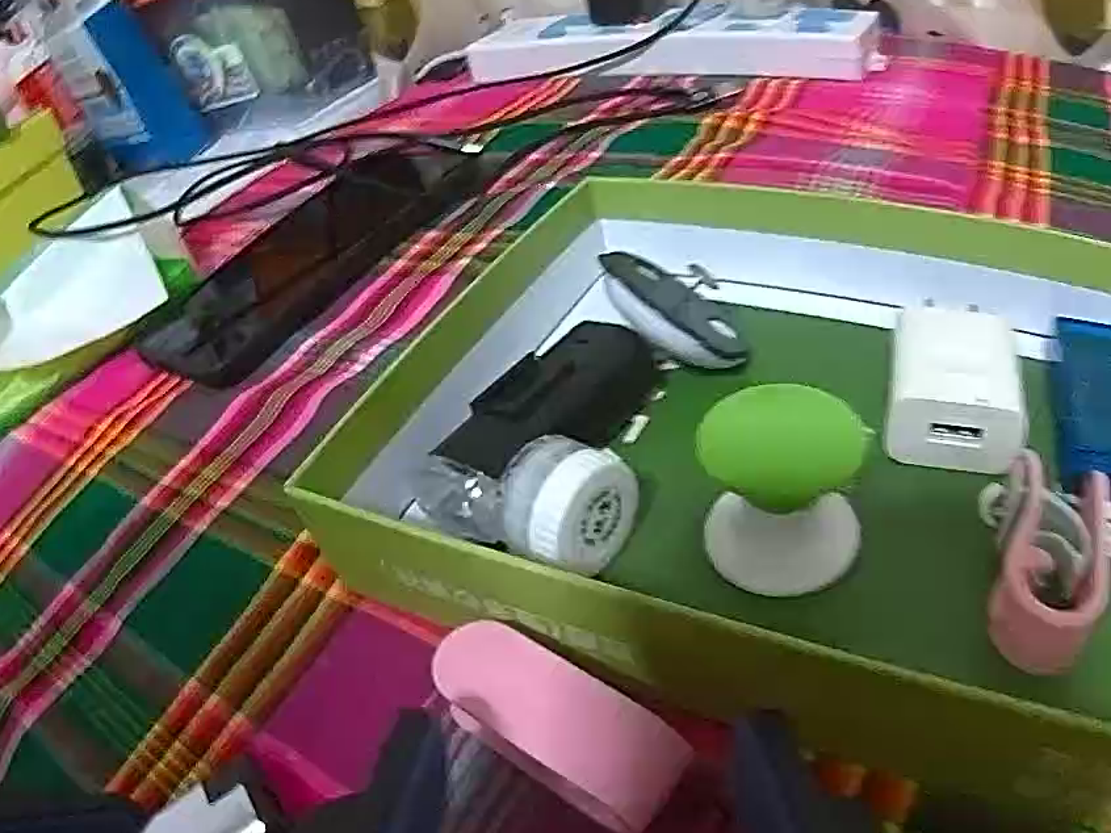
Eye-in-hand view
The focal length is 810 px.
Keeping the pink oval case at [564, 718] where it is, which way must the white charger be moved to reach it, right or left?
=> Left
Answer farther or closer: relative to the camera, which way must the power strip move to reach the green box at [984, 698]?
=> Closer
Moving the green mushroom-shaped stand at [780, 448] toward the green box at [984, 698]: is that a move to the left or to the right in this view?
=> Right
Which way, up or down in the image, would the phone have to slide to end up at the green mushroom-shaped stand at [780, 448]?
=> Down
